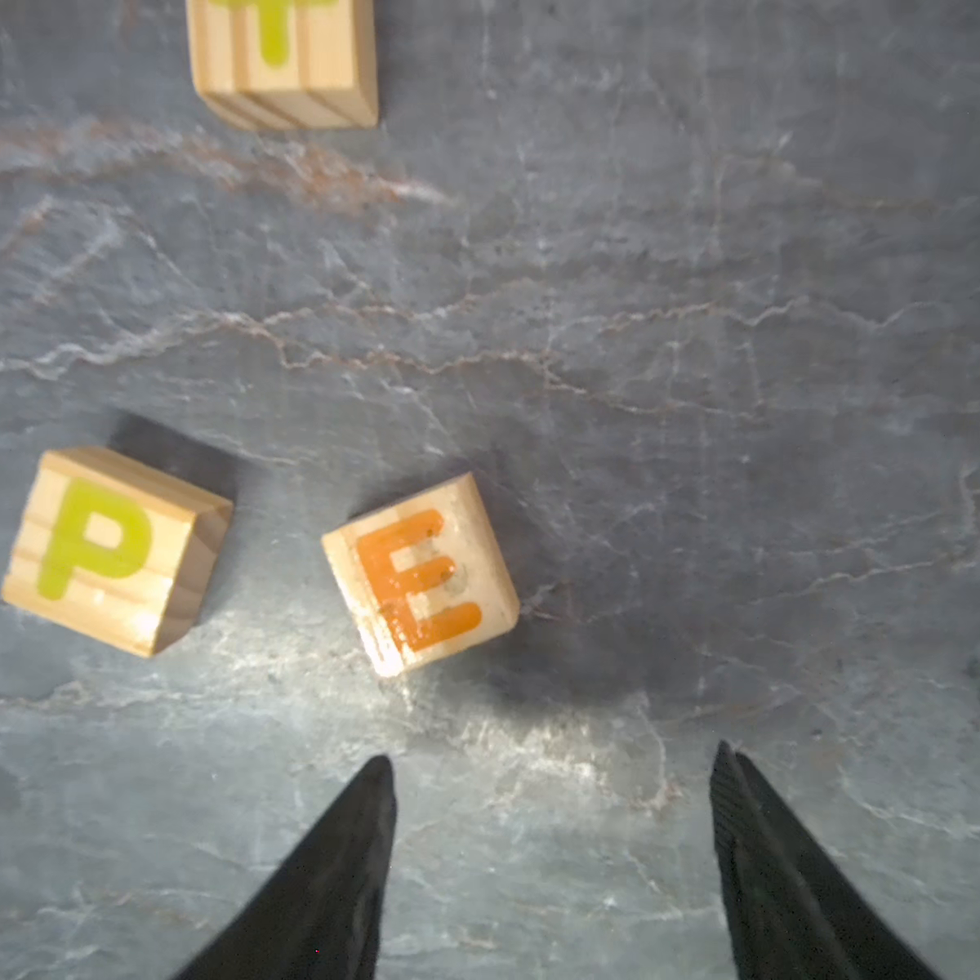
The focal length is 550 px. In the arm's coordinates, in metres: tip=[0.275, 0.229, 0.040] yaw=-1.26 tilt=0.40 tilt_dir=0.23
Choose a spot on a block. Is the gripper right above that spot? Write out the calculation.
Block: at (120, 532)
Where the gripper would land: (548, 711)
Error right in the picture ≈ -0.081 m
Error up in the picture ≈ 0.041 m
Picture right, in the arm's axes = (cos(yaw), sin(yaw)) = (cos(-1.26), sin(-1.26)) = (0.306, -0.952)
Picture up, in the arm's axes = (-sin(yaw), cos(yaw)) = (0.952, 0.306)
Move = error right · picture right + error up · picture up = -0.081 · (0.306, -0.952) + 0.041 · (0.952, 0.306) = (0.014, 0.090) m
New position = tip + move = (0.275, 0.229) + (0.014, 0.090) = (0.289, 0.319) m
Length of the move = √(0.014² + 0.090²) = 0.091 m
Lined up (within 0.02 m)? 0.091 ≥ 0.02, so no
